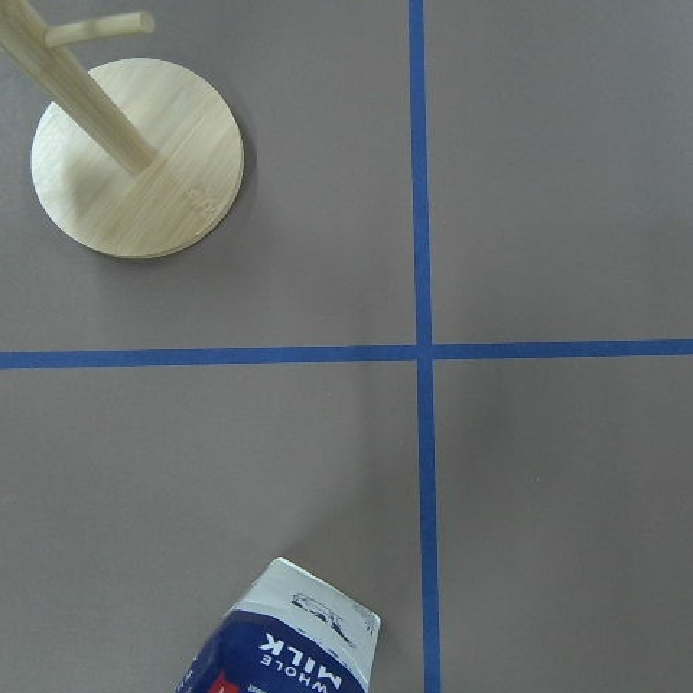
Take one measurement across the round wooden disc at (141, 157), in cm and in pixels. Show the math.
Actual span ≈ 12.6 cm
Opposite edges: (60, 227), (217, 93)
Apparent span = √((217 − 60)² + (227 − 93)²) = 206 px
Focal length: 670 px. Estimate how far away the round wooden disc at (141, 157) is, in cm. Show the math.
Depth = focal length × actual span / apparent span = 670 × 12.6 / 206 = 41.0 cm
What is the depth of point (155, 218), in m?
0.41
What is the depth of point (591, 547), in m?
0.42
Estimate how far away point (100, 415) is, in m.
0.41
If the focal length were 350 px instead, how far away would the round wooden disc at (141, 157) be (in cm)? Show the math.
Depth = focal length × actual span / apparent span = 350 × 12.6 / 206 = 21.4 cm
